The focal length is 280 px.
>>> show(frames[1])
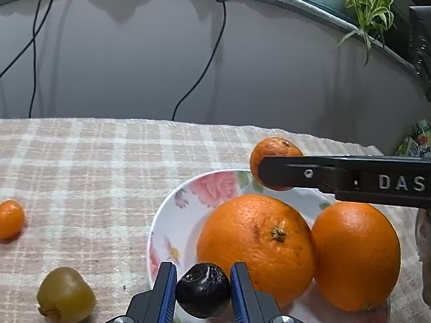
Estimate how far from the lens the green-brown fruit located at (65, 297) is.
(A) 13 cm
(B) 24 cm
(A)
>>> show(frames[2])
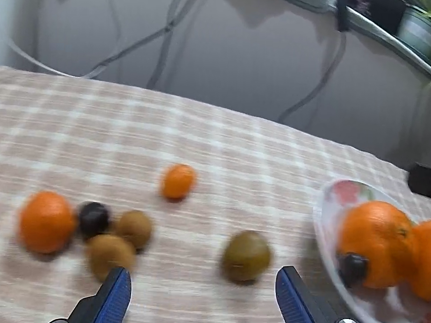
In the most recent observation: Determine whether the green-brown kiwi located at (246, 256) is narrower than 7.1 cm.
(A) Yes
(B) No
(A)
